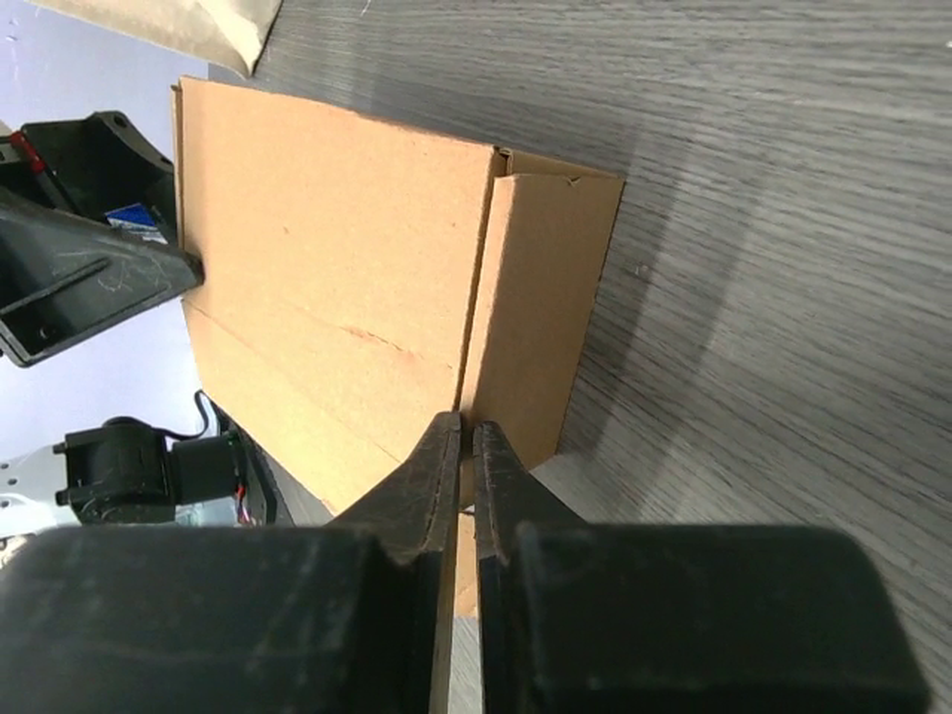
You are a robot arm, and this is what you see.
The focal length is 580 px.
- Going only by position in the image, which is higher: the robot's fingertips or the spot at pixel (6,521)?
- the robot's fingertips
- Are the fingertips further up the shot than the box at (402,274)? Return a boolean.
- false
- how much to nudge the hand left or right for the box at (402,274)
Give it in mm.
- 17 mm to the left
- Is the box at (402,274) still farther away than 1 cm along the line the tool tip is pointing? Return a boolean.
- true
